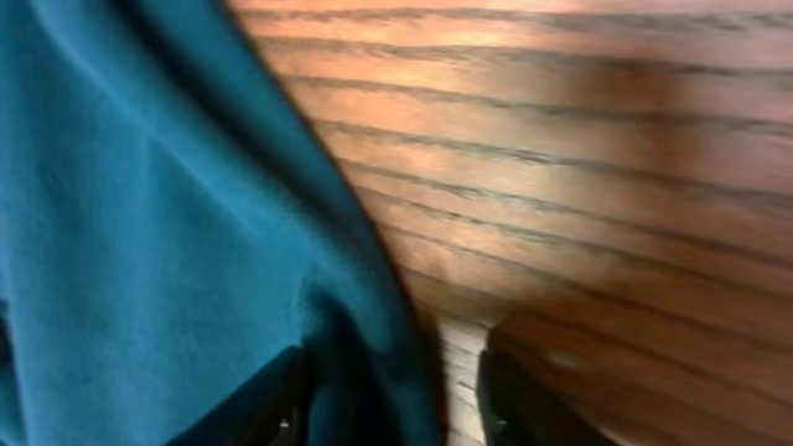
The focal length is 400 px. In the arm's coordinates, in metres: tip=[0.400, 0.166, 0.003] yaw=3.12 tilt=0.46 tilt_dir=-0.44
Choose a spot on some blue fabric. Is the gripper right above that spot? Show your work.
Blue fabric: at (191, 253)
Going straight down, the gripper lands at: (401, 356)
Offset right in the picture ≈ -0.067 m
Offset up in the picture ≈ 0.019 m
Picture right, in the arm's axes = (cos(yaw), sin(yaw)) = (cos(3.12), sin(3.12)) = (-1.000, 0.022)
Picture up, in the arm's axes = (-sin(yaw), cos(yaw)) = (-0.022, -1.000)
Move = offset right * picture right + offset up * picture up = -0.067 * (-1.000, 0.022) + 0.019 * (-0.022, -1.000) = (0.067, -0.020) m
New position = tip + move = (0.400, 0.166) + (0.067, -0.020) = (0.467, 0.146) m
Distance to move = sqrt(0.067^2 + (-0.020)^2) = 0.070 m
Lined up (within 0.02 m)? 0.070 >= 0.02, so no
